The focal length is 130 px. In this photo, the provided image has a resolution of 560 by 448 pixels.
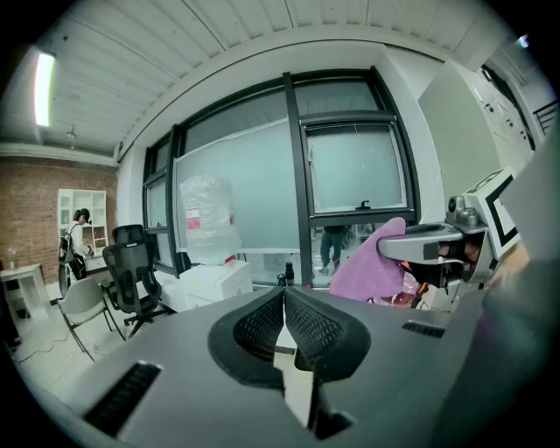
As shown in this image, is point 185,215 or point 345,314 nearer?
point 345,314

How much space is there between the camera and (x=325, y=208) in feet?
3.321

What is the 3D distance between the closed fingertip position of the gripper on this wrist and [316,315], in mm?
43

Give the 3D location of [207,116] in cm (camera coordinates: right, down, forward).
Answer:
(-97.1, -142.9, 132.8)

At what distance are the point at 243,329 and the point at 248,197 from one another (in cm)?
121.2

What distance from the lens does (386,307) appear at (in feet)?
0.199

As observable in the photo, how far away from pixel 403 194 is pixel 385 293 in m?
1.161

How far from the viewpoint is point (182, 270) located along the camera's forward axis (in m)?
1.506

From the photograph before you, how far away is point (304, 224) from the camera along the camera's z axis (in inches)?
39.54

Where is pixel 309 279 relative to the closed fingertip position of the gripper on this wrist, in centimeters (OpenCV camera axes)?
(22.1, 39.8, 91.5)

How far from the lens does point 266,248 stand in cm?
118.4

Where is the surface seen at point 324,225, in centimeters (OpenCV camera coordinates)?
(32.6, 0.6, 97.8)

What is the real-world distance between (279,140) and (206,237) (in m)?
1.020

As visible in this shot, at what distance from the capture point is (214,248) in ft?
1.921

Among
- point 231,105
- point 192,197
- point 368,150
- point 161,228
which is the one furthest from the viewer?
point 161,228

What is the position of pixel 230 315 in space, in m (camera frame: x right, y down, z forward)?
(-0.029, 0.052, 0.064)

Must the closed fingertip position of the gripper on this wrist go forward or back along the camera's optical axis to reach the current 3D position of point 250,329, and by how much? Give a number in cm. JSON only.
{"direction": "back", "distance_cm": 4.4}

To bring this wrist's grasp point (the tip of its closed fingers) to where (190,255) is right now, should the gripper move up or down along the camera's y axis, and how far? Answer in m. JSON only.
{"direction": "down", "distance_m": 0.107}

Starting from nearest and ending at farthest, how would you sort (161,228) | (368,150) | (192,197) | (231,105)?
(192,197), (368,150), (231,105), (161,228)

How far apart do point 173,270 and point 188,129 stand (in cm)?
207.7

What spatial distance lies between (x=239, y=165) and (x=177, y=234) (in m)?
1.226

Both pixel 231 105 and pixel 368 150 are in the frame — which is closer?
pixel 368 150

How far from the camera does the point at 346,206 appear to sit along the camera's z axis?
972 mm

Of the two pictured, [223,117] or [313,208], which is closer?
[313,208]

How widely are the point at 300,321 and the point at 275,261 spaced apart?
1289mm

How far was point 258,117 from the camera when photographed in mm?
1158

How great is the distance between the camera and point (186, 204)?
1.807 feet
